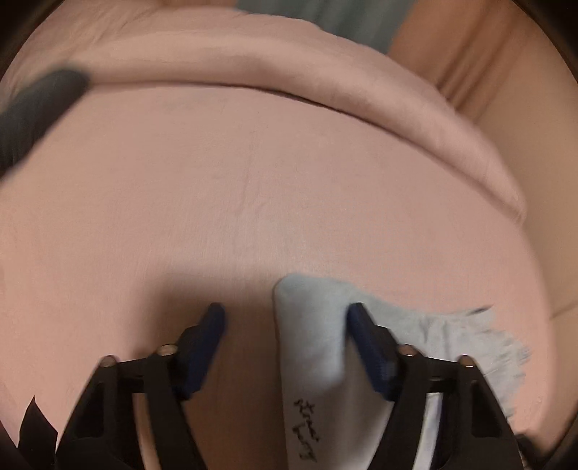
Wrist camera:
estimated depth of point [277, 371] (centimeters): 11.3
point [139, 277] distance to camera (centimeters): 10.9
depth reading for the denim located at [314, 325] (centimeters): 11.0
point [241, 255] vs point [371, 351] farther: point [241, 255]
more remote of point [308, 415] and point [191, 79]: point [191, 79]
